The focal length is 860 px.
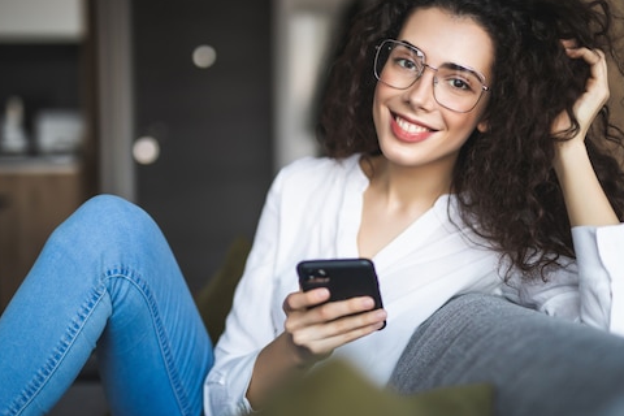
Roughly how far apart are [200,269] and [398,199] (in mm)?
4737

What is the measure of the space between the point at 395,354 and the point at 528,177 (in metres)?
0.38

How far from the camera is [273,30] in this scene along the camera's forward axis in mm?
6223

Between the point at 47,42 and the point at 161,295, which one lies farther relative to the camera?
the point at 47,42

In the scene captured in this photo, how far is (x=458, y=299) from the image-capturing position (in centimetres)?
143

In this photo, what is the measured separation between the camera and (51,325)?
1.23 metres

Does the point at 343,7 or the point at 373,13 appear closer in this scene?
the point at 373,13

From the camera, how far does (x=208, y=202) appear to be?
6291 mm

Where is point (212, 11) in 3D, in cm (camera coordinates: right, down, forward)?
(-72, -142, 620)

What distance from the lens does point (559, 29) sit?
1.50 metres

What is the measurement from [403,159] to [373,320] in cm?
40

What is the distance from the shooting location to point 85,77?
496 centimetres

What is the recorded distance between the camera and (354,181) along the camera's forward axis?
1.69 metres

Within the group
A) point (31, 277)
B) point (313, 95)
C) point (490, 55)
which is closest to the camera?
point (31, 277)

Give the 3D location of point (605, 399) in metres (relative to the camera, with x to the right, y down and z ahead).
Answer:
(0.23, 0.15, 0.68)

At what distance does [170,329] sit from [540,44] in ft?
2.63

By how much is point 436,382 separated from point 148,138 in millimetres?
5356

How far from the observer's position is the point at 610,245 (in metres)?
1.31

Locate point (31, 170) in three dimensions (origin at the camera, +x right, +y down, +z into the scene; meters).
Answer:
(-1.64, -0.22, 5.08)

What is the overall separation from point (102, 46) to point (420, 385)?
5.17 m

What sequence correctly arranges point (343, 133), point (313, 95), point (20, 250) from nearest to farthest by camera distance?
point (343, 133) < point (20, 250) < point (313, 95)

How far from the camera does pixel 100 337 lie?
138 cm

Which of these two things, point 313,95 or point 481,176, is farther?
point 313,95
